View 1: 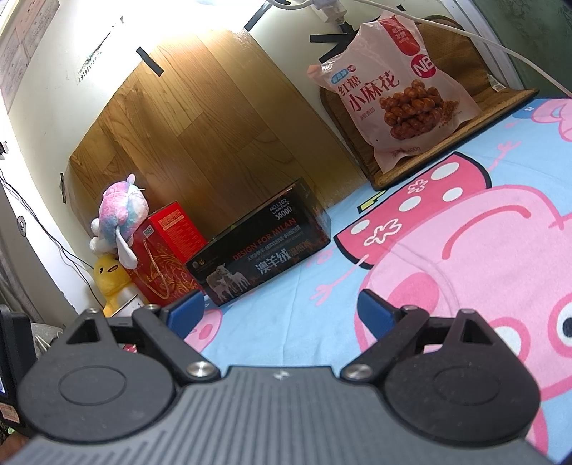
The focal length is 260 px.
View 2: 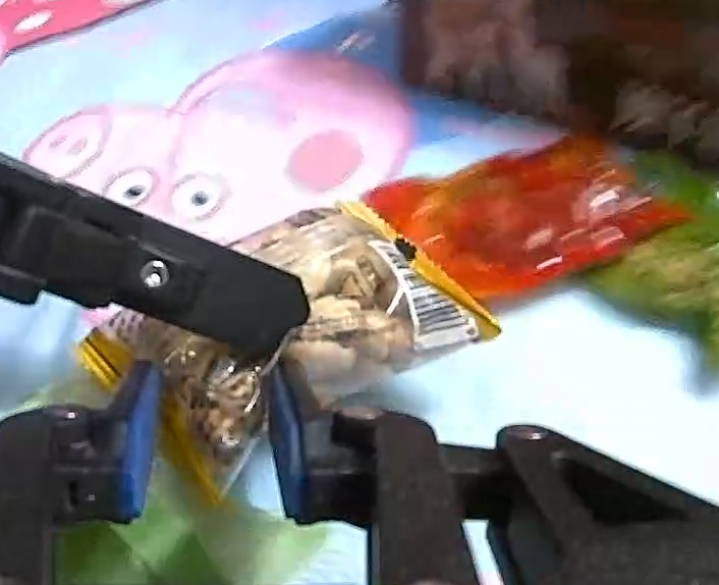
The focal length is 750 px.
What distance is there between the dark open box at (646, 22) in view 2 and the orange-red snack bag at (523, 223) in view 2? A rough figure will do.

3 inches

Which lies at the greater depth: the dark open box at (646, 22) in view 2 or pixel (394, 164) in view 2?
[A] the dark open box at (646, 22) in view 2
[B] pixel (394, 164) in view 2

[B] pixel (394, 164) in view 2

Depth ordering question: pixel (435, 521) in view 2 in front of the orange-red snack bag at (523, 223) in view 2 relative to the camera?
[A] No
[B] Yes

[B] Yes

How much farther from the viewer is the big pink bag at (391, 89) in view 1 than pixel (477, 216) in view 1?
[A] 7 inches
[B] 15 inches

[A] 7 inches

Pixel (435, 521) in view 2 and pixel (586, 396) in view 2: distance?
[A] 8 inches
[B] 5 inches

[B] 5 inches

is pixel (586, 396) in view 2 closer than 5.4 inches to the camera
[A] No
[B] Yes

[A] No

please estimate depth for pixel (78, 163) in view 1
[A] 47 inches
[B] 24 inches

[B] 24 inches

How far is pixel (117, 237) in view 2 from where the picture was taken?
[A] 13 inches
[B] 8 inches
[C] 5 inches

[C] 5 inches

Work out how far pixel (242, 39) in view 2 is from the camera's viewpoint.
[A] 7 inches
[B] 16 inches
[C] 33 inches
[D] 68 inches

[B] 16 inches

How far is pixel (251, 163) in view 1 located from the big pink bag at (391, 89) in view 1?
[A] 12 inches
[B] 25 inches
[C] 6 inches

[A] 12 inches

